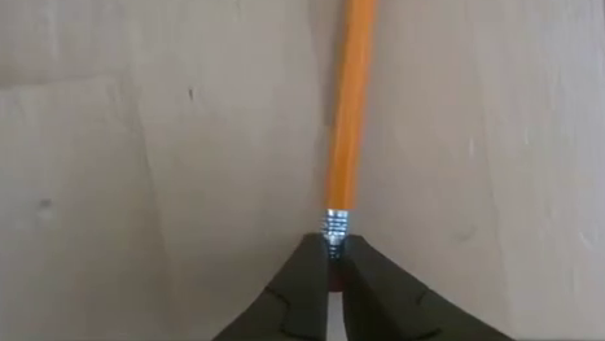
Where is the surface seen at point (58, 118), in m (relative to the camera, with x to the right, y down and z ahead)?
(-0.059, -0.012, 0.100)

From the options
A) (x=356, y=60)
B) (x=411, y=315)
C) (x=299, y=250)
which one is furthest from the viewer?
(x=356, y=60)

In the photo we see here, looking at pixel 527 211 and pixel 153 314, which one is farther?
pixel 527 211

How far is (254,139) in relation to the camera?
11.0 centimetres

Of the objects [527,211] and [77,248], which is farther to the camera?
[527,211]

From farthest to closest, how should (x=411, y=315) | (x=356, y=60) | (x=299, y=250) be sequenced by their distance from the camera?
1. (x=356, y=60)
2. (x=299, y=250)
3. (x=411, y=315)

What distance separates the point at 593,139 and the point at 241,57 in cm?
11.4

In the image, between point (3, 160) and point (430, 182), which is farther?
point (430, 182)

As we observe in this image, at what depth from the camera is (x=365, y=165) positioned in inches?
4.68

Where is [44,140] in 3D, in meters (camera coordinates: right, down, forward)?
(-0.062, -0.007, 0.099)

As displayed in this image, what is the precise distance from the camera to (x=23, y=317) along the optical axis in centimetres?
9.7

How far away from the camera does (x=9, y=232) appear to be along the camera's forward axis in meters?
0.097

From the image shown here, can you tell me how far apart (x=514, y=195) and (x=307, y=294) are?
0.086 metres

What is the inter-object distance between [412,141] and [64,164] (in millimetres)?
93

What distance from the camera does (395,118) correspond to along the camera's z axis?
4.79 inches

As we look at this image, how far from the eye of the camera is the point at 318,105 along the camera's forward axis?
11.6cm

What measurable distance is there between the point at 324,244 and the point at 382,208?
28mm

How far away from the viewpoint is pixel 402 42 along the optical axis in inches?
4.82

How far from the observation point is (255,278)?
0.108 m

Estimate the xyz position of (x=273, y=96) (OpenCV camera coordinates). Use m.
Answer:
(-0.008, -0.019, 0.111)

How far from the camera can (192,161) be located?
10.6 cm

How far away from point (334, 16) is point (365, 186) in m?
0.047
